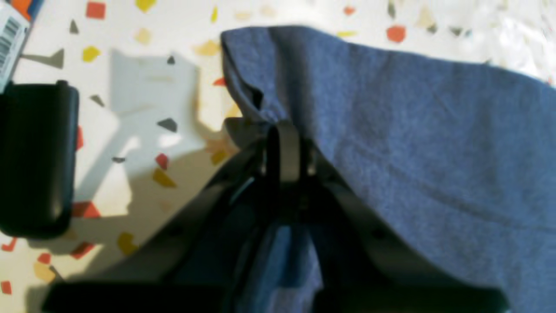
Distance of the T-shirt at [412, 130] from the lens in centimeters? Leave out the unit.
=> 15.1
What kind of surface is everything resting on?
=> A pale surface with colourful terrazzo-like specks
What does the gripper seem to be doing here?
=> It seems to be gripping or handling a piece of dark blue cloth, perhaps to fold or move it.
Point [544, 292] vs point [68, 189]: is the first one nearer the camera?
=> Nope.
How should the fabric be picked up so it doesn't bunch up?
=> Pinch it gently by an edge or corner and lift it slowly.
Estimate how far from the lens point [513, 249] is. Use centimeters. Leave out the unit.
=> 15.1
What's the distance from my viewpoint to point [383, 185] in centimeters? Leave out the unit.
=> 14.3
